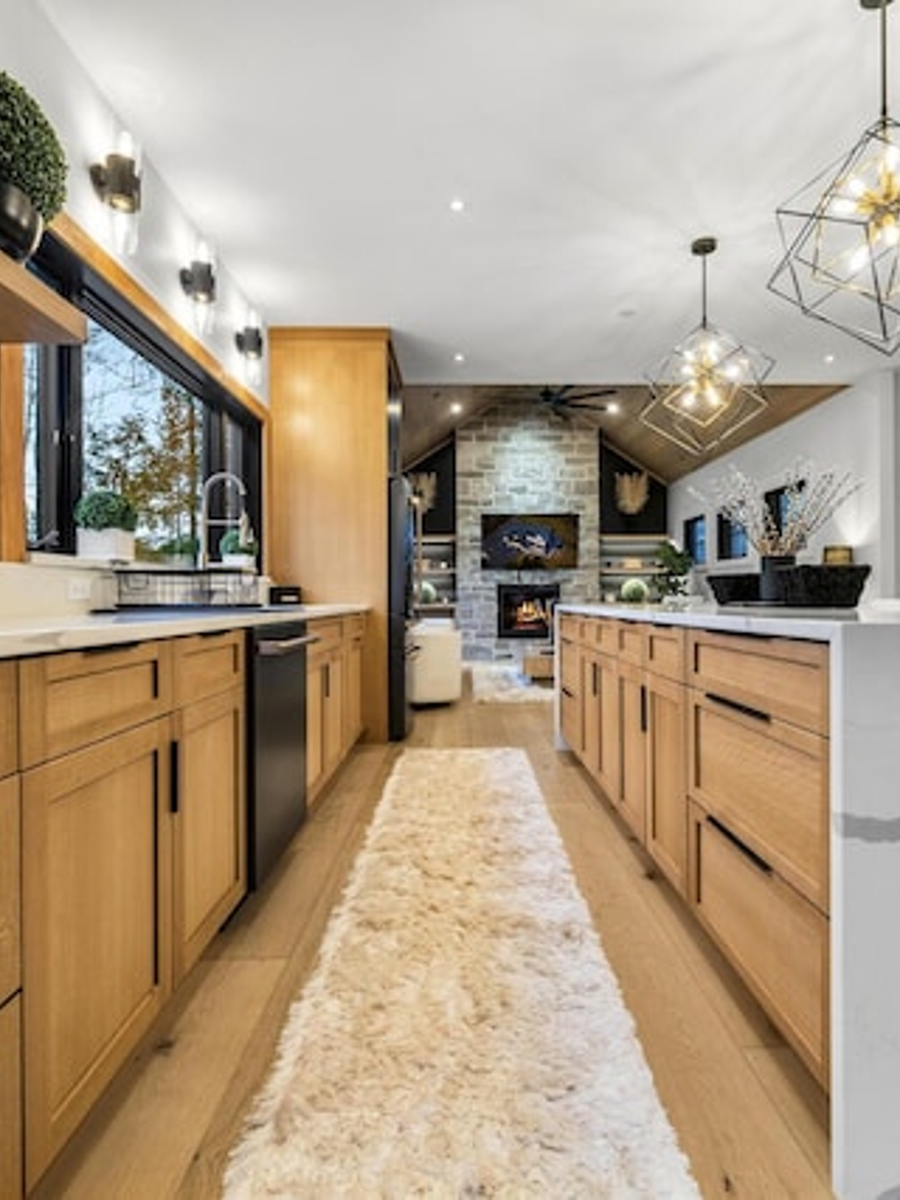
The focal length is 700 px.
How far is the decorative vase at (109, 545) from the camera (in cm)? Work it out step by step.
Opposite edges: (76, 544), (135, 546)
Actual size ≈ 19.6 cm
Size in pixels = √((135 − 76)² + (546 − 544)²) = 59 px
Depth = focal length × actual size / size in pixels = 700 × 19.6 / 59 = 232.5 cm
